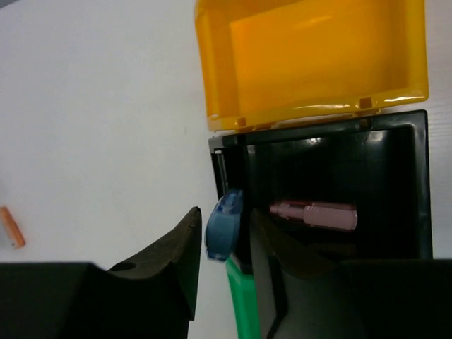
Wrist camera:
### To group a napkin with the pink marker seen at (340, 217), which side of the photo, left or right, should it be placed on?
right

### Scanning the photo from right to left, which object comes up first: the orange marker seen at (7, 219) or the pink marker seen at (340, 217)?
the pink marker

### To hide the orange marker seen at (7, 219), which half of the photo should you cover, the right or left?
left

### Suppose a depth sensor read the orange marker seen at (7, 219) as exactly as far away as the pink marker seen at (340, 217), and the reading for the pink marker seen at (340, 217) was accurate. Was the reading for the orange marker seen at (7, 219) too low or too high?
too low

